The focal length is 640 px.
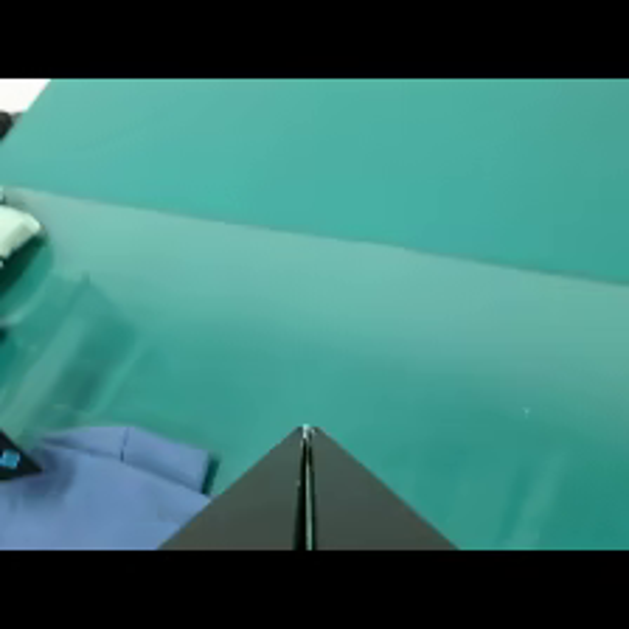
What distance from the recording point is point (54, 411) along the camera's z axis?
0.70 m

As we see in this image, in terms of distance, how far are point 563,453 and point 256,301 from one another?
33.6 centimetres

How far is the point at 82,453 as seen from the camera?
2.140 feet

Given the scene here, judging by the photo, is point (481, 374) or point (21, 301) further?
point (21, 301)

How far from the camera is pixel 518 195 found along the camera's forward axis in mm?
678

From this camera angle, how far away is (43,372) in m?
0.73

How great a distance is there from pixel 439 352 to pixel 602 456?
0.16 meters

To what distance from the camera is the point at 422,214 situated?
69.8cm

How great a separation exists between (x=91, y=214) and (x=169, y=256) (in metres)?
0.16

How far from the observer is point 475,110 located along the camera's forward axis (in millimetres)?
756

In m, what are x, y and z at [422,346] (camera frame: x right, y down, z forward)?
(0.143, -0.003, 0.616)

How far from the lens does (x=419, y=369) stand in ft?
1.98

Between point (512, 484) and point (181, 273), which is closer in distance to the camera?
point (512, 484)

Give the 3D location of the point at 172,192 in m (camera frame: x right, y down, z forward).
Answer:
(-0.129, -0.202, 0.828)

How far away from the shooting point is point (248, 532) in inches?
4.28

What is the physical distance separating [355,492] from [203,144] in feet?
2.63

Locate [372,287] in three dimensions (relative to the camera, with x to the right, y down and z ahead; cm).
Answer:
(10.3, -6.4, 66.7)

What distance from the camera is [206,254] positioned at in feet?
2.48

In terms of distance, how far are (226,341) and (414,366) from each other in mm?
200

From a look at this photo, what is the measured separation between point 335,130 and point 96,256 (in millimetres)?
338

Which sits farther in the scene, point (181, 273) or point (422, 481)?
point (181, 273)
